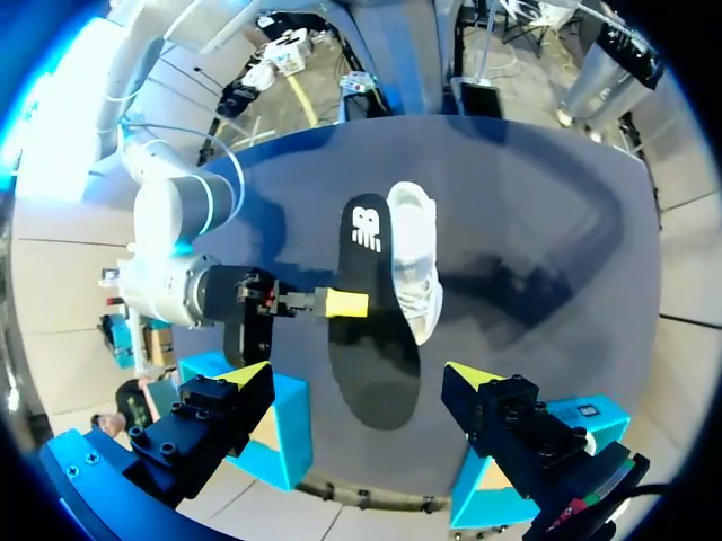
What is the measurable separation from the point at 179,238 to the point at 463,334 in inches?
19.91

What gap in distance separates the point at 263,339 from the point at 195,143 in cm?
236.3

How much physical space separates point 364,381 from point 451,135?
1.665 ft

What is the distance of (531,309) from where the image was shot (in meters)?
0.384

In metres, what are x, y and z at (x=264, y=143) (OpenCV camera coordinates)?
(-0.280, -0.393, 0.589)

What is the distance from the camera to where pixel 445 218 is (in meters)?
0.442

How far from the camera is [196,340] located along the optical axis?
2.204 feet

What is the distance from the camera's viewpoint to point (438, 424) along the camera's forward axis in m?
0.433

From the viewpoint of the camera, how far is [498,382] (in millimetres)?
66

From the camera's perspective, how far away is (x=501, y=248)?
40.7cm

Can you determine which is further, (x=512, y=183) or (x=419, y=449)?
(x=419, y=449)

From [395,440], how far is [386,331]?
0.412 meters

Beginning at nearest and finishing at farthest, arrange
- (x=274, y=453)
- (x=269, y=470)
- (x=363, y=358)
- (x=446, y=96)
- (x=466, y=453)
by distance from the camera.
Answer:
1. (x=363, y=358)
2. (x=466, y=453)
3. (x=269, y=470)
4. (x=274, y=453)
5. (x=446, y=96)

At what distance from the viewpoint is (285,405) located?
428 mm

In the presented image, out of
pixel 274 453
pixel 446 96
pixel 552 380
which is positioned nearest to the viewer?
pixel 552 380

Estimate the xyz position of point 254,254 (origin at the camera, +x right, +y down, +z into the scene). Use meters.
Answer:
(-0.275, -0.058, 0.582)

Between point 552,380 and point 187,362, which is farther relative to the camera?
point 187,362

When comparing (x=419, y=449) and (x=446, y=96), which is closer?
(x=419, y=449)

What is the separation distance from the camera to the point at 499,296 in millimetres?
407

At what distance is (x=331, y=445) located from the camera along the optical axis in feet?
1.677

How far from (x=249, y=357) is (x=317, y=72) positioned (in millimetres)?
2198

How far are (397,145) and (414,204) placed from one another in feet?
0.607

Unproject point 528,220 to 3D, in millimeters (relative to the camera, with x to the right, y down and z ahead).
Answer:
(344, -114, 387)
